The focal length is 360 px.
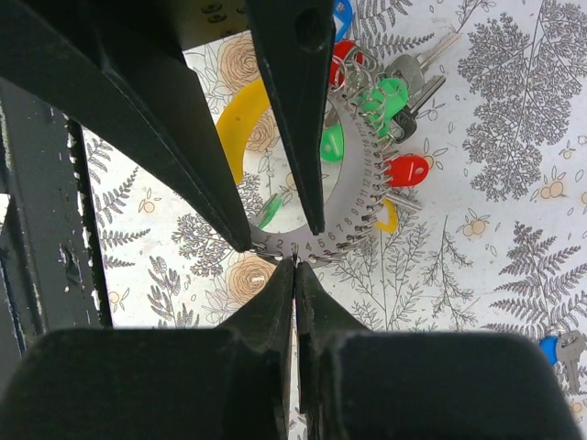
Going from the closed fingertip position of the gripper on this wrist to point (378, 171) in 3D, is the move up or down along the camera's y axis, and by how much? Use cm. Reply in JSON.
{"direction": "up", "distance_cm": 4.1}

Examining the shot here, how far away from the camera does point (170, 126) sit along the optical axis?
97mm

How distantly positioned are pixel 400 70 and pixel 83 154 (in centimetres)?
21.7

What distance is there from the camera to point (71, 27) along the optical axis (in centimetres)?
6.8

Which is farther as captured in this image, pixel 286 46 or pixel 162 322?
pixel 162 322

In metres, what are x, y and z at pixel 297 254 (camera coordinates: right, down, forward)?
(0.000, 0.013, 0.153)

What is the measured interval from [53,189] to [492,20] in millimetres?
311

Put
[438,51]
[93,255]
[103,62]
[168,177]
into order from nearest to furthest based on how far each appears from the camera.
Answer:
[103,62], [168,177], [438,51], [93,255]

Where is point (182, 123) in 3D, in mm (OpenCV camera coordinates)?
(-34, -30, 106)

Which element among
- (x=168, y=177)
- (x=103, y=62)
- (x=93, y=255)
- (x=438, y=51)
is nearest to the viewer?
(x=103, y=62)

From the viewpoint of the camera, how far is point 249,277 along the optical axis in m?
0.258

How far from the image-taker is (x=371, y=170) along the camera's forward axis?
6.07 inches

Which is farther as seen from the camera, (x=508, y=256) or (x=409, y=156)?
(x=508, y=256)

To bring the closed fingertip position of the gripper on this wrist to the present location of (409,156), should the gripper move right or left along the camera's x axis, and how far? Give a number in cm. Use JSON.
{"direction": "right", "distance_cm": 7.6}

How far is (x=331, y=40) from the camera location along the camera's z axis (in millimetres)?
79

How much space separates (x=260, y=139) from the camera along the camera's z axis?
9.42 inches

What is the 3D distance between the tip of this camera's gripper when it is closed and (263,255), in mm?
15

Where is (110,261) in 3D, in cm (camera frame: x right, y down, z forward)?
(-13.2, 2.7, 25.3)

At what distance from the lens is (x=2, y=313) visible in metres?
0.254

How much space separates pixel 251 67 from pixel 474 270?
211 millimetres

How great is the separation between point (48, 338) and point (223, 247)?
0.725 feet

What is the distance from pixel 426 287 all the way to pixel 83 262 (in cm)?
24.8

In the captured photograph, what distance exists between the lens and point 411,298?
0.264 metres

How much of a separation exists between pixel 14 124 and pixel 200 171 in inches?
8.06

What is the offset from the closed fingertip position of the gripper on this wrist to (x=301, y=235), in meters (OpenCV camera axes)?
(0.003, -0.014, 0.006)

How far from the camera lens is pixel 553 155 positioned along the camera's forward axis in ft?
0.805
